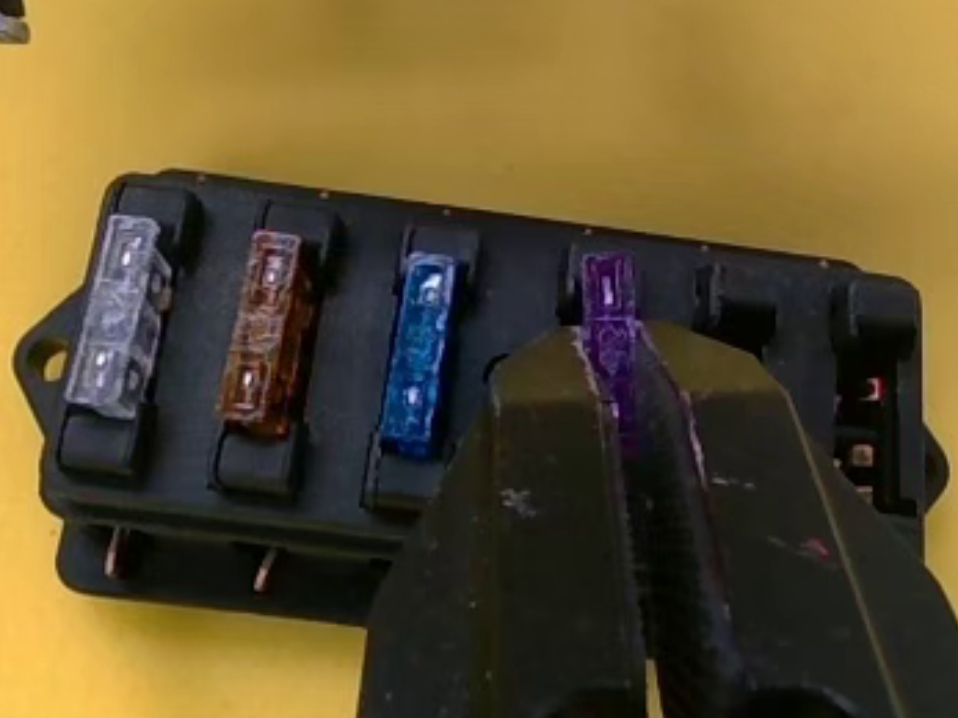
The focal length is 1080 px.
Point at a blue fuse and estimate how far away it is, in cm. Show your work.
Pixel: (432, 277)
Endpoints: (405, 454), (431, 254)
Span in the image = √((431 - 405)² + (454 - 254)²) = 202 px
Physical span ≈ 2.1 cm
Distance = focal length · physical span / span in the image = 1080 · 2.1 / 202 = 11.2 cm
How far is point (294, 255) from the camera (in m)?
0.114
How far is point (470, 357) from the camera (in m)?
0.116
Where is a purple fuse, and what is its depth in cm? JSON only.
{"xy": [608, 272], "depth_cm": 11.3}
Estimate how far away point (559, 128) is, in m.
0.153
